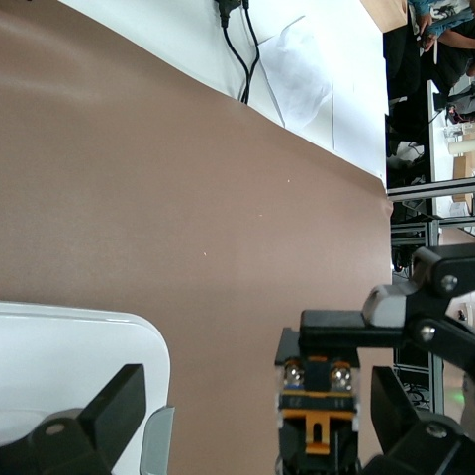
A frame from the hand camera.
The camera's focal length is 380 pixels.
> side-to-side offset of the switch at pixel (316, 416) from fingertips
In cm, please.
Right 2.4 cm
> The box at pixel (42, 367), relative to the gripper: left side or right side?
Left
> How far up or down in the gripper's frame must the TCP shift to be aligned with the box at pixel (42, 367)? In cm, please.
Down 4.2 cm
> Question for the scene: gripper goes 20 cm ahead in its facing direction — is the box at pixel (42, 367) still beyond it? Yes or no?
No
